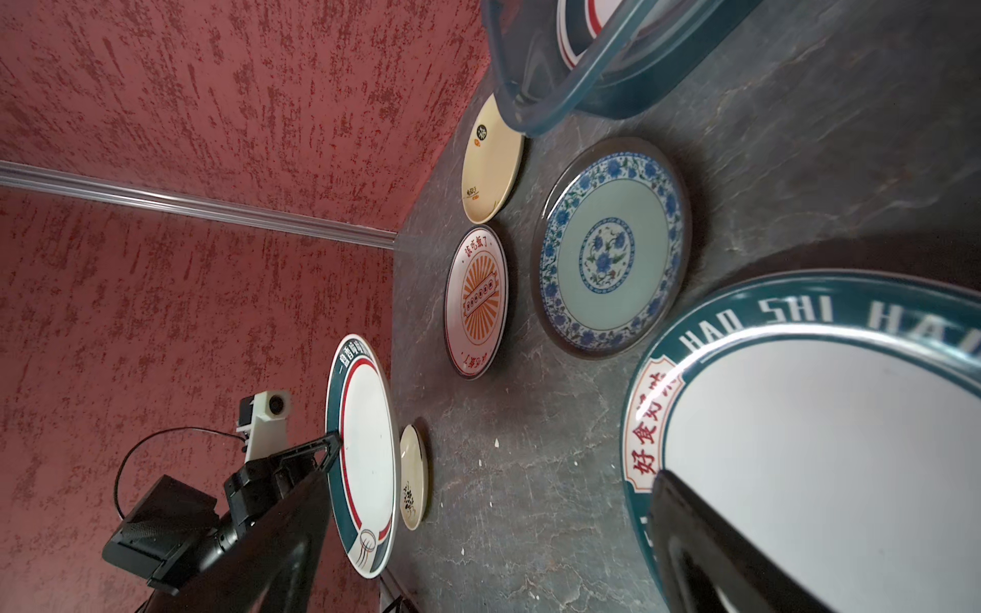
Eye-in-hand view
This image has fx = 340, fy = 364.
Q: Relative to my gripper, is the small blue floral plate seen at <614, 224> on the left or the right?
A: Right.
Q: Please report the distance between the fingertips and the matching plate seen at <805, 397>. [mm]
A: ~152 mm.
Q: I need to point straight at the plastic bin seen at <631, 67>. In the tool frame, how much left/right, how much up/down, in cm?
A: Right by 9.6 cm, then up by 11.2 cm.
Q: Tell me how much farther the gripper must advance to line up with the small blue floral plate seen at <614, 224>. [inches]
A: ~7.4 in.
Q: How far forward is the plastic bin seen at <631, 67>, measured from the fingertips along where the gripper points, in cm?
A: ~19.3 cm.
